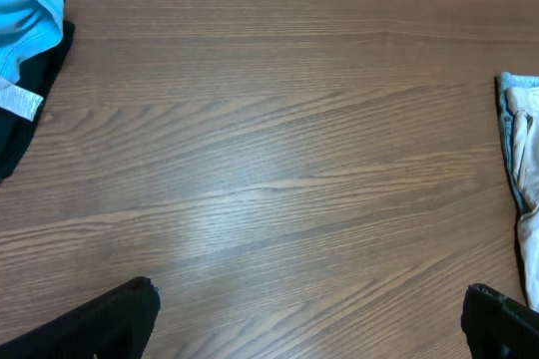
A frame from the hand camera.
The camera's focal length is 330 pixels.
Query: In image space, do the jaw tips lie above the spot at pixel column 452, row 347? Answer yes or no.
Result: yes
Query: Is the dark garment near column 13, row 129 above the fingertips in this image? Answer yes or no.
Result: yes
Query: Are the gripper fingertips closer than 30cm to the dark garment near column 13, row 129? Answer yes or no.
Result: no
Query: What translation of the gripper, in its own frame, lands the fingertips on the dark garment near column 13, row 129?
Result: left: 28.8cm, down: 2.0cm and forward: 22.9cm
